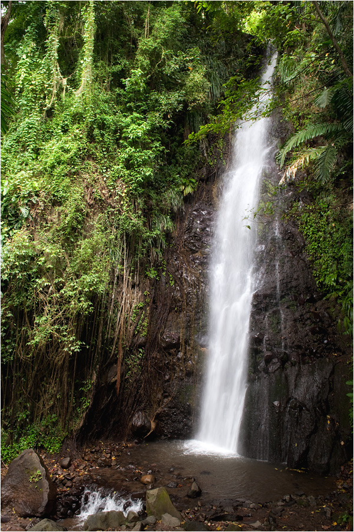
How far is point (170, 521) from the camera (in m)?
4.34
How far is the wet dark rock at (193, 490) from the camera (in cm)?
498.4
